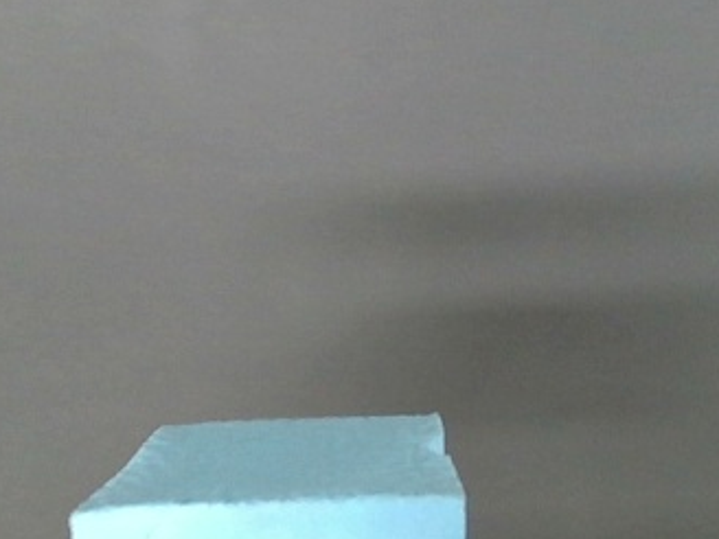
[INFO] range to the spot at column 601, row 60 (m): 0.432
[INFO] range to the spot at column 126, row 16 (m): 0.422
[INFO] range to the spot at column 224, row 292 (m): 0.460
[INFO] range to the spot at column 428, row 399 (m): 0.478
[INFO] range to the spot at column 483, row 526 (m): 0.500
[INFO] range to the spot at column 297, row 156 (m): 0.441
